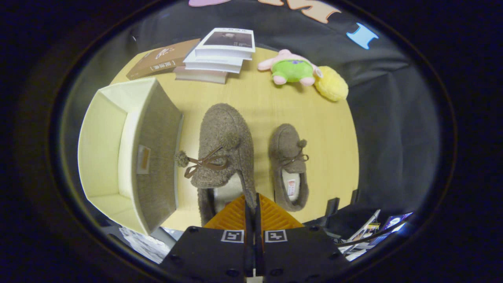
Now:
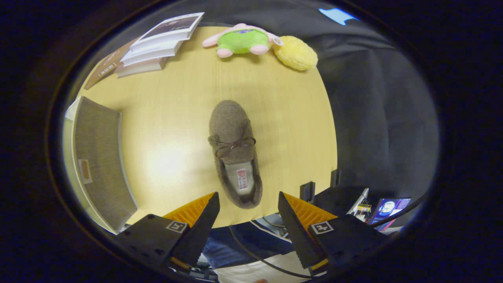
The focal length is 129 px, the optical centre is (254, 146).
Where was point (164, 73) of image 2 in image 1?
[227, 88]
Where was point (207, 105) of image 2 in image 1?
[266, 124]
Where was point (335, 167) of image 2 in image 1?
[355, 187]
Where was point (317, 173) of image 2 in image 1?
[341, 191]
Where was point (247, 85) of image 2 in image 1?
[296, 112]
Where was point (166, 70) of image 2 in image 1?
[228, 86]
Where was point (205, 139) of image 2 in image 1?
[265, 153]
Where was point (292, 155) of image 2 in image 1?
[326, 174]
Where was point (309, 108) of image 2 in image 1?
[340, 134]
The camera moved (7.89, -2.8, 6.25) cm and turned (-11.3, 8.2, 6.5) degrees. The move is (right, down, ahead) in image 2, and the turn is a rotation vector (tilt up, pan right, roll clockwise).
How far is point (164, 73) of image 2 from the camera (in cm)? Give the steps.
Match in image 1: (227, 88)
Lens distortion: too large to triangulate
Estimated depth ≈ 21.4 cm
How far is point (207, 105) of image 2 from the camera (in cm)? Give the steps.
Match in image 1: (266, 124)
Lens distortion: too large to triangulate
Estimated depth ≈ 26.4 cm
